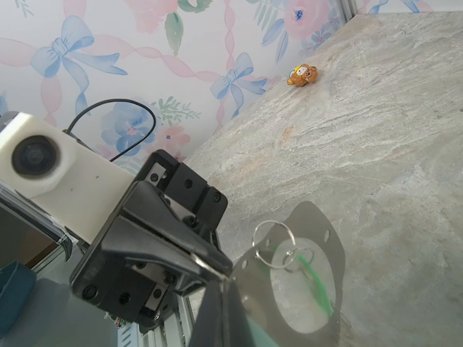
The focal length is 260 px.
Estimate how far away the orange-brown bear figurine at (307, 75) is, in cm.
59.4
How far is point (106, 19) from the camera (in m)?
0.578
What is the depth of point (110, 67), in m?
0.617
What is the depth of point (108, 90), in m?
0.635
